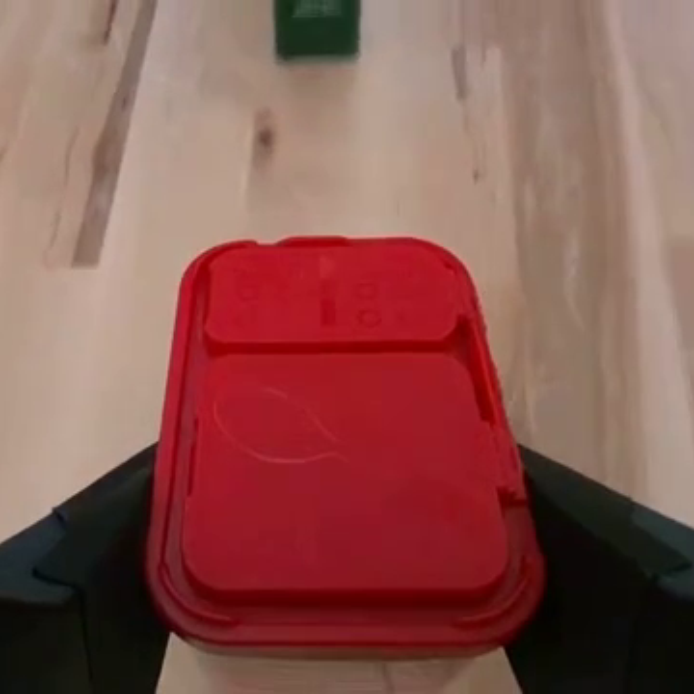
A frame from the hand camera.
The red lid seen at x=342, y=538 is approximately 4.7 cm in width.
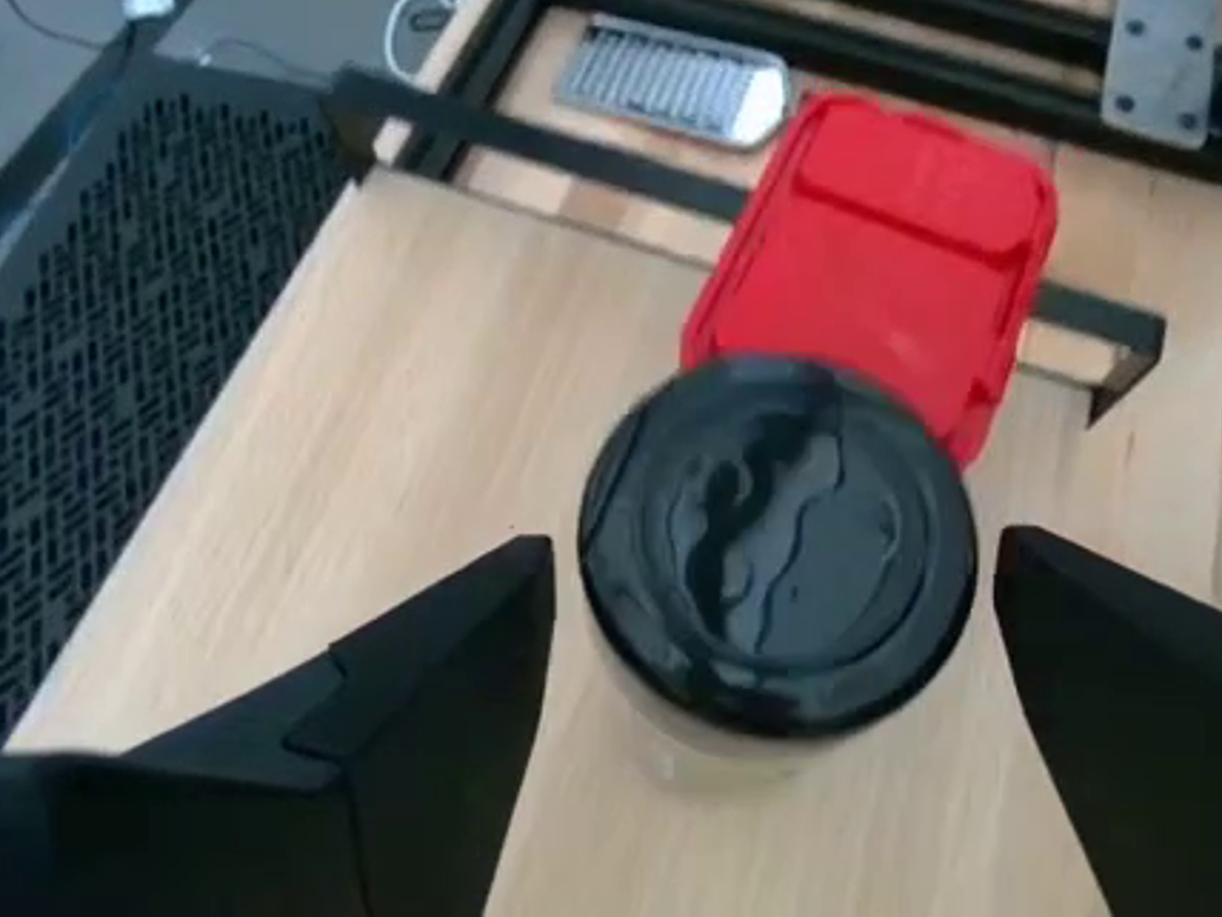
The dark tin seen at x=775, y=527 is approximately 4.4 cm in width.
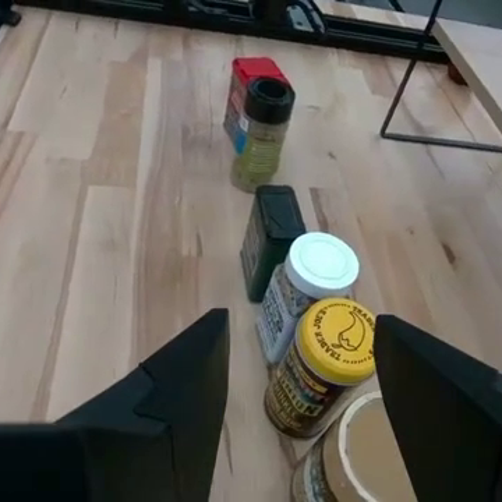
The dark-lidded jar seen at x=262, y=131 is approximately 4.4 cm in width.
